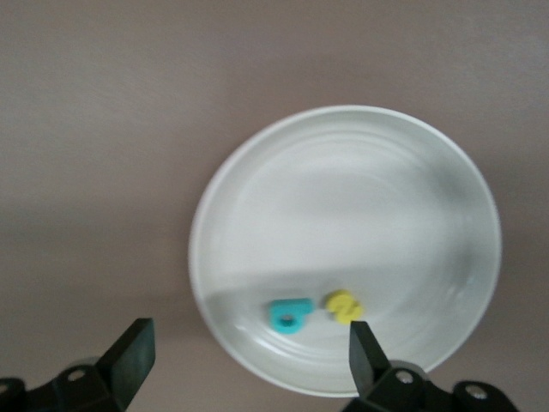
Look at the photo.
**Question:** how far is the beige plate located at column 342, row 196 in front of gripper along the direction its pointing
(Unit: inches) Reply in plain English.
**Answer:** To be level with the beige plate located at column 342, row 196, the gripper must still advance 2.8 inches.

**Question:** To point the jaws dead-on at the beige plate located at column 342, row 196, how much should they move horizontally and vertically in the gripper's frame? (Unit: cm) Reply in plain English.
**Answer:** The alignment correction needed for the beige plate located at column 342, row 196 in the tool frame is 5.6 centimetres right and 5.9 centimetres up.

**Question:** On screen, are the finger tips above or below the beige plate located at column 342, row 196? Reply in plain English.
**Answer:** The finger tips appear below the beige plate located at column 342, row 196 in the picture.

